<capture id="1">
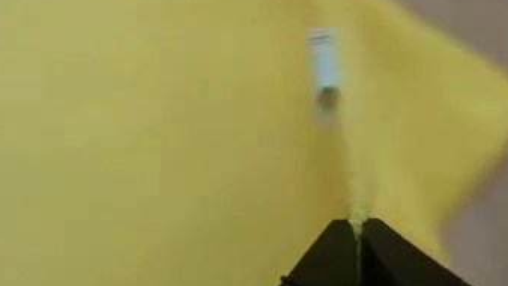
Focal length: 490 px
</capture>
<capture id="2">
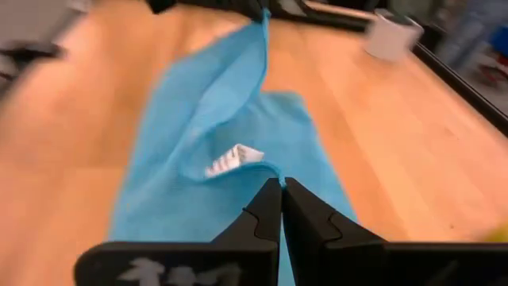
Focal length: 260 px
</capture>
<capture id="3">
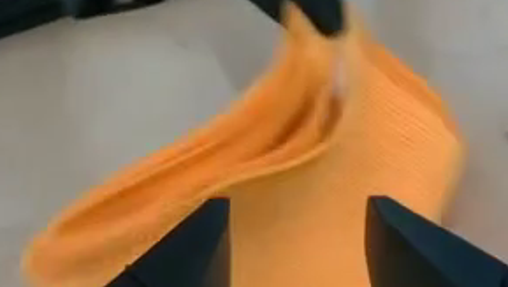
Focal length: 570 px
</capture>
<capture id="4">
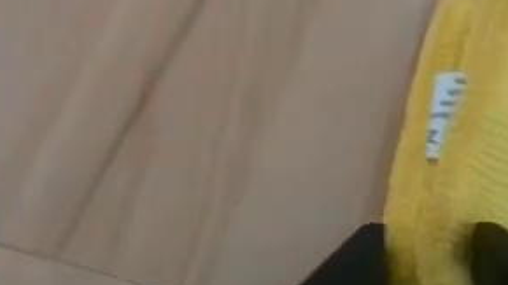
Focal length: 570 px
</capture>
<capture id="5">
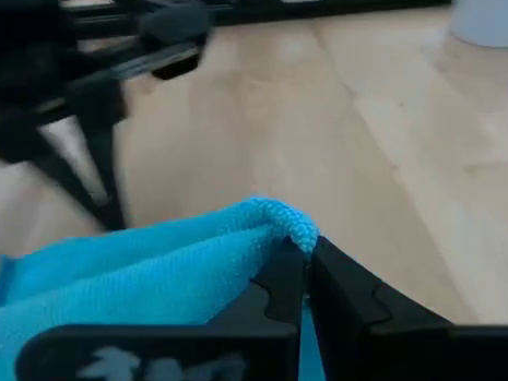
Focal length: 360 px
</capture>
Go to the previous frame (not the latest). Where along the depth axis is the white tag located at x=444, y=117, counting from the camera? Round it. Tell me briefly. Somewhere near 10 cm.
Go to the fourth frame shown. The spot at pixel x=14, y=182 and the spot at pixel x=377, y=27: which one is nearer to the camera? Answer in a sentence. The spot at pixel x=14, y=182 is the nearer one.
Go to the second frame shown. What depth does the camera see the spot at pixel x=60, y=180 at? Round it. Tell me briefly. 23 cm.
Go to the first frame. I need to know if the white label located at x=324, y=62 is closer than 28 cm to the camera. Yep.
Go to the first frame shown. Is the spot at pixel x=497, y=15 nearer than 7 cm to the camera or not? Nope.
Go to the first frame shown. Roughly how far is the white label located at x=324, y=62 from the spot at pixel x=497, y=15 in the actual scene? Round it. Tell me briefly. Approximately 7 cm.
